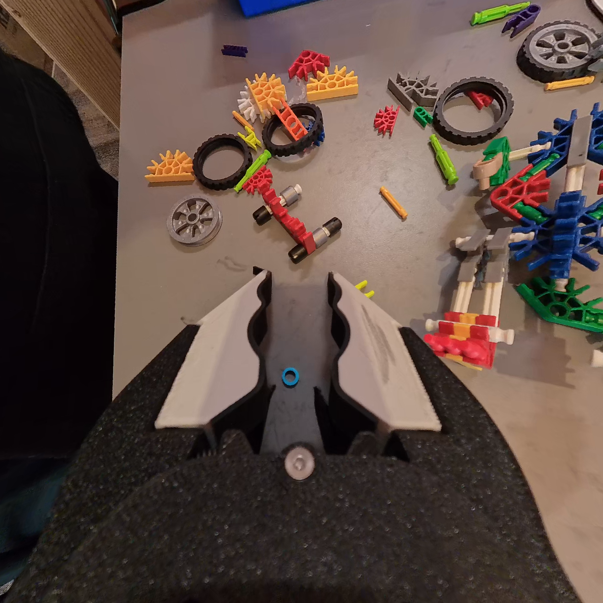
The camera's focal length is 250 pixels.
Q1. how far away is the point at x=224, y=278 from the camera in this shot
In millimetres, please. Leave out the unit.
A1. 168

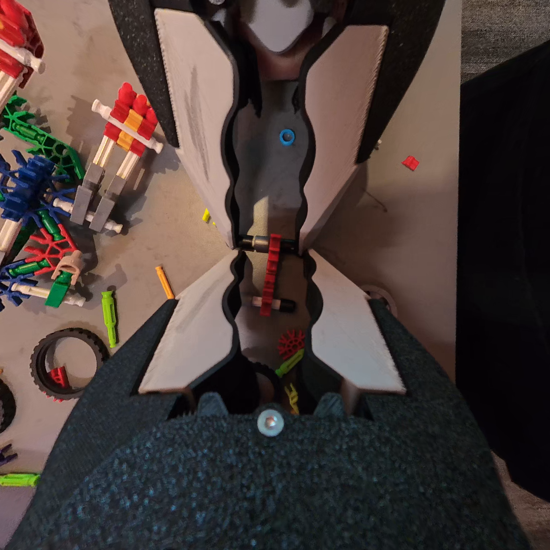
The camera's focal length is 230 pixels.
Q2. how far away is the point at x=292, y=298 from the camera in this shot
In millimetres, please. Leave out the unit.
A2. 157

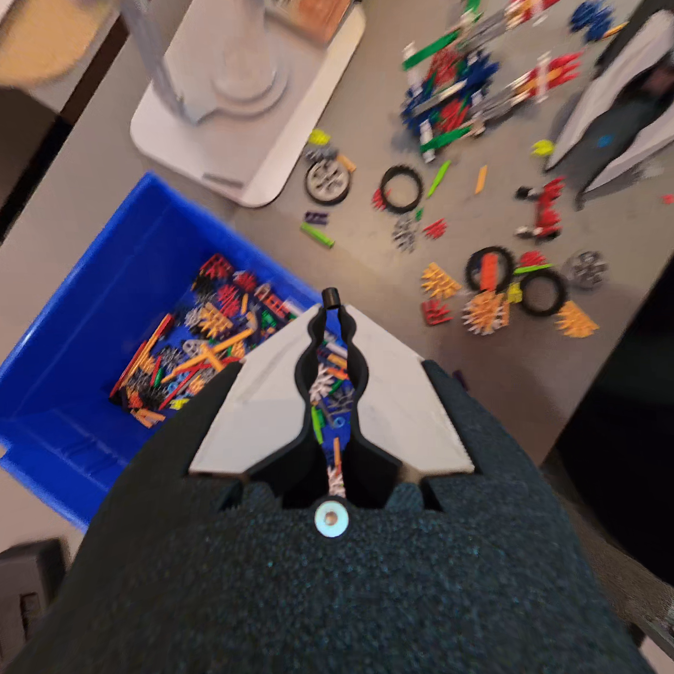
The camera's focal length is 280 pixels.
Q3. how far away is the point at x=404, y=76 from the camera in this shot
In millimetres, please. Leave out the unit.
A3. 285

